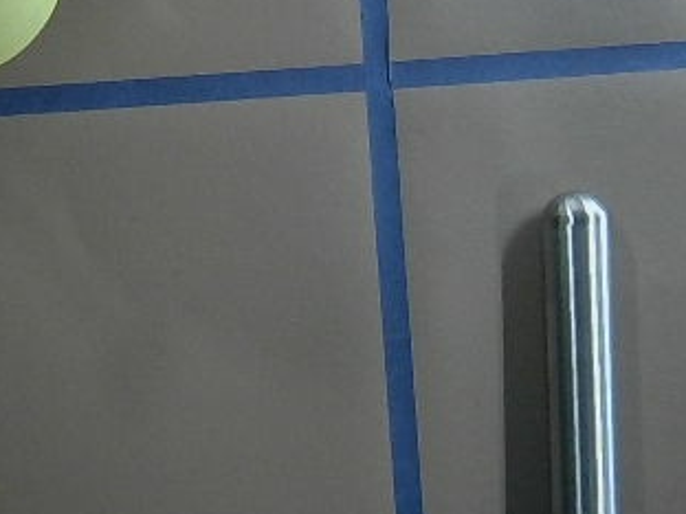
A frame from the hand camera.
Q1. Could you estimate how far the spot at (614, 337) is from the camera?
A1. approximately 36.8 centimeters

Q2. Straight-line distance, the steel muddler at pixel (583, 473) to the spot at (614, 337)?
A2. approximately 5.0 centimeters

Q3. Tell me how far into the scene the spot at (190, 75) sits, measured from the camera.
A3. approximately 35.7 centimeters

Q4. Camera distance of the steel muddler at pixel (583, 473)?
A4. approximately 35.1 centimeters

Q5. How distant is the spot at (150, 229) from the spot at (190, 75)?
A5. approximately 5.6 centimeters

